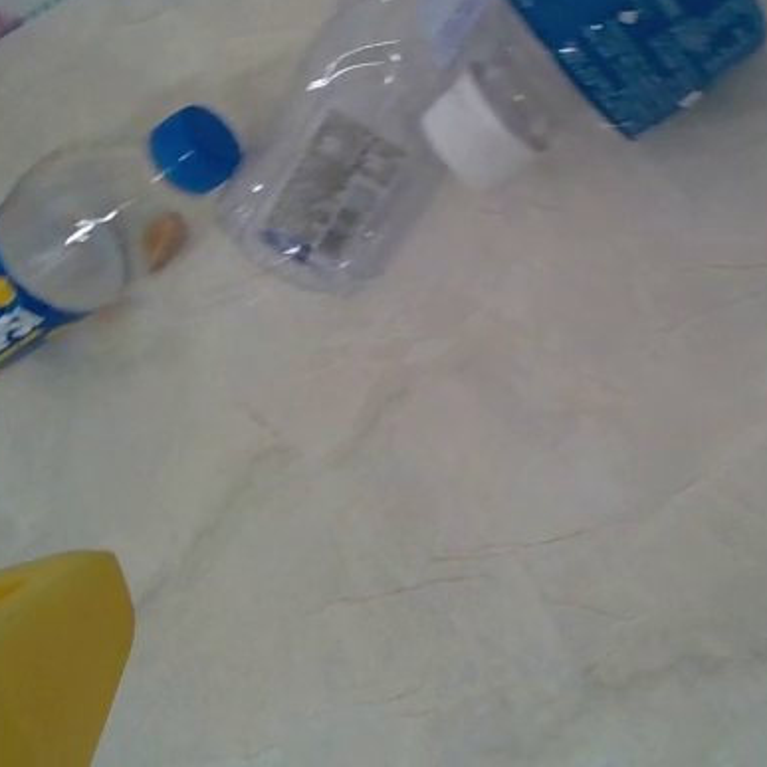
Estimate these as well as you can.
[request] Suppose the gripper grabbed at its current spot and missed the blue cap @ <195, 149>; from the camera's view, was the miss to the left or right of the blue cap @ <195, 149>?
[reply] right
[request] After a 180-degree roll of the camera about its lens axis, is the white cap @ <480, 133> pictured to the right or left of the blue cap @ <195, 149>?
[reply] left
